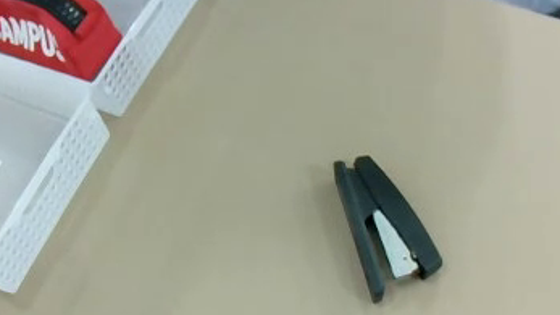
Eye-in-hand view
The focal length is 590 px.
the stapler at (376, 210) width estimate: 53mm
